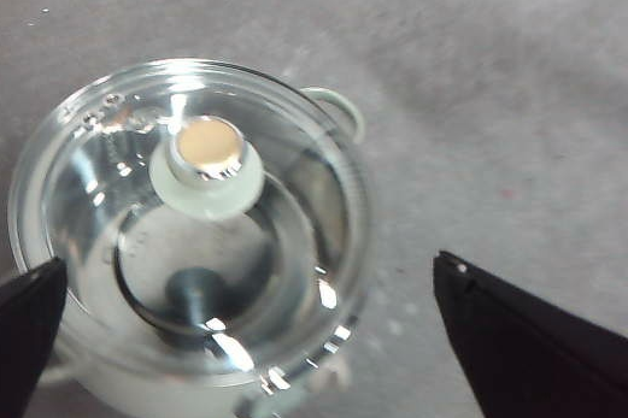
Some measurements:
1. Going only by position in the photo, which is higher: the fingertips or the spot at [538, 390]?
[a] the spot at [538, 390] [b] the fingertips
b
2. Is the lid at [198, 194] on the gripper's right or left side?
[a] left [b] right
a
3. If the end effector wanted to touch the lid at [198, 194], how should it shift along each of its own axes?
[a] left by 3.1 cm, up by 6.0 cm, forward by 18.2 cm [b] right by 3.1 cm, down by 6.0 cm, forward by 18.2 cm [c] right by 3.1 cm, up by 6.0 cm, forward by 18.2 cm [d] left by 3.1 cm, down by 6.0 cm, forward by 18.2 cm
d
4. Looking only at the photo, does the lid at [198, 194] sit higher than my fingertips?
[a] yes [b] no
a
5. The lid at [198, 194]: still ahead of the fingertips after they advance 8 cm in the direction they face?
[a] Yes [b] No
a
